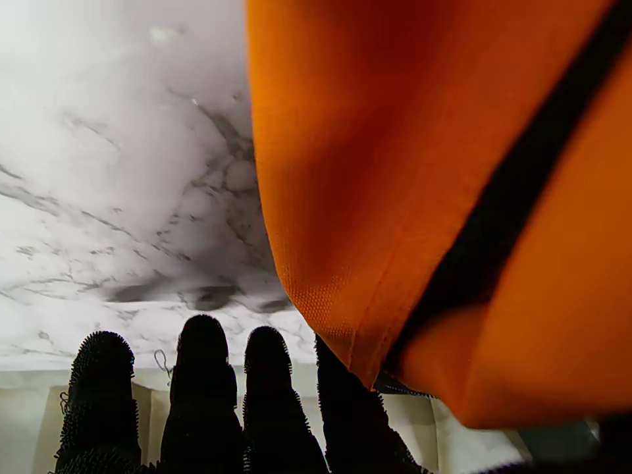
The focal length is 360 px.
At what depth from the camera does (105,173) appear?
80 mm

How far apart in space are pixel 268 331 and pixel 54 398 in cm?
45.0

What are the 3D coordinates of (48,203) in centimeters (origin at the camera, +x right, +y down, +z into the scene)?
(-7.0, -0.9, 8.7)

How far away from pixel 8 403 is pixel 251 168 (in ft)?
1.673

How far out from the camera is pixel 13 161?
0.238 feet

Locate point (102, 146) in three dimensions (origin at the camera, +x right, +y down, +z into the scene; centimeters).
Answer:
(-4.6, -1.9, 7.3)

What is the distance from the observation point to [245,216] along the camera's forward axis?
104 millimetres

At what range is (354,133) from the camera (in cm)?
5.9

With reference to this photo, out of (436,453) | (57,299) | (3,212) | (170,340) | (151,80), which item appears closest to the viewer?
(151,80)

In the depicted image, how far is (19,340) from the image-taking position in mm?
189

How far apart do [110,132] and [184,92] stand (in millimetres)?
19

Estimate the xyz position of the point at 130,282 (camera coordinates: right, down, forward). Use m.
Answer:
(-0.073, 0.018, 0.135)

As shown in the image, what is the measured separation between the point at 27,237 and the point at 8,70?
63 millimetres

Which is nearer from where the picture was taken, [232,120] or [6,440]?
[232,120]

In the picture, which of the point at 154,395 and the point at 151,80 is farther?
the point at 154,395

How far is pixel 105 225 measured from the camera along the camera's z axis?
0.324 feet

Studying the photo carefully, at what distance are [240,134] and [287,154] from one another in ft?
0.049

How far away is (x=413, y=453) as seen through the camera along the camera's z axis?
0.554m

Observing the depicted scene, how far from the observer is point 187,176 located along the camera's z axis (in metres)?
0.085

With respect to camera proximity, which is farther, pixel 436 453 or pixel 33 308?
pixel 436 453

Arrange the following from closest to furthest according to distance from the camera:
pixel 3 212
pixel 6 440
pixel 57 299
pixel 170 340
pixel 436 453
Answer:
pixel 3 212, pixel 57 299, pixel 170 340, pixel 6 440, pixel 436 453

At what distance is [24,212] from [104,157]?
3.6 centimetres

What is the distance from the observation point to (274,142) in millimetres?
68
